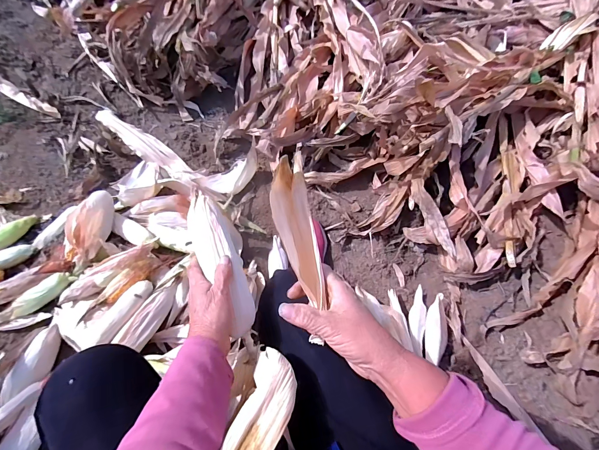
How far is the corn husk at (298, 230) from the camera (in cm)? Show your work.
Edges: (284, 154), (314, 306)
True span ~ 17.0 cm
Span in the image = sqrt((314 - 284)**2 + (306 - 154)**2) = 155 px
Focal length ~ 300 px
Distance from the camera = focal length * true span / span in the image = 300 * 17.0 / 155 = 32.9 cm
